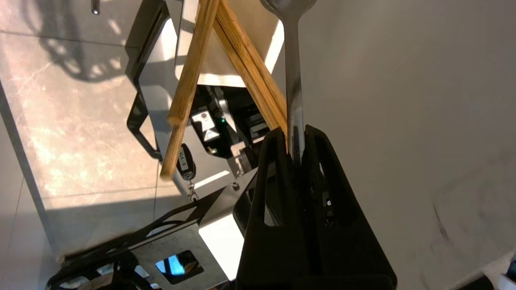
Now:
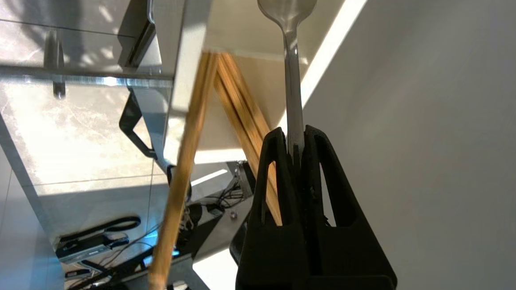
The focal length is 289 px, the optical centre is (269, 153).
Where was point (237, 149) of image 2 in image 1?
[235, 76]
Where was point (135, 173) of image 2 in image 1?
[139, 185]
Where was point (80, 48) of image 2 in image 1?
[91, 59]
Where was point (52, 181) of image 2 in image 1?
[59, 194]
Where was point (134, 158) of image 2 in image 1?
[139, 169]
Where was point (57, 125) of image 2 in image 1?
[67, 135]
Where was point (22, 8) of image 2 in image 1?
[40, 23]
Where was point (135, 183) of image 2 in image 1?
[140, 196]
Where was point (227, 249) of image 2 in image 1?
[230, 214]
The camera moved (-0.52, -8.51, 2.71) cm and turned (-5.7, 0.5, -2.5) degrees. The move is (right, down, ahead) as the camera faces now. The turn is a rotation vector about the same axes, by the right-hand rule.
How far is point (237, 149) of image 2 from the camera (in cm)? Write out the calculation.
Same point in image 1: (235, 76)
Lens distortion: small
Corrected for the turn = (235, 76) rotated by (5.7, -0.5, 2.5) degrees = (235, 43)
Parallax in y = 43 - 149 = -106 px
Pixels from centre = 43 - 153 = -110 px
Depth = (focal length · move down - pixels from centre · move ahead) / parallax = (289 · (-8.51) - (-110) · 2.71) / (-106) = (-2459.39 - (-298.1)) / (-106) = -2161.29 / (-106) = 20.4 cm
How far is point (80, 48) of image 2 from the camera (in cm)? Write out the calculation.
Same point in image 1: (91, 59)
Lens distortion: small
Corrected for the turn = (91, 59) rotated by (5.7, -0.5, 2.5) degrees = (85, 17)
Parallax in y = 17 - 48 = -31 px
Pixels from centre = 17 - 153 = -136 px
Depth = (focal length · move down - pixels from centre · move ahead) / parallax = (289 · (-8.51) - (-136) · 2.71) / (-31) = (-2459.39 - (-368.56)) / (-31) = -2090.83 / (-31) = 67.4 cm
